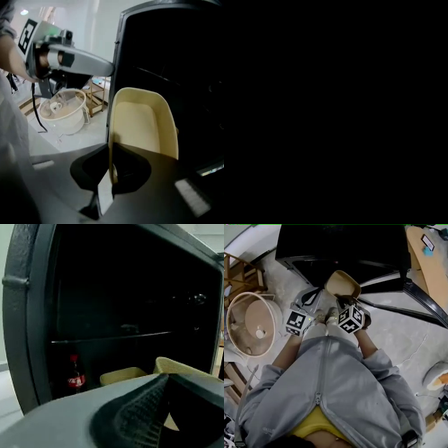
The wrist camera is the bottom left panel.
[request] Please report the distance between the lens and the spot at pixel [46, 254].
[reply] 112 millimetres
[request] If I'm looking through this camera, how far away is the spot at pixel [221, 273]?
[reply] 208 millimetres
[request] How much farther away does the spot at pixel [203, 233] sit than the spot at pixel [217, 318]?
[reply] 1704 millimetres
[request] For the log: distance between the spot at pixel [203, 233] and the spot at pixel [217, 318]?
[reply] 3232 millimetres
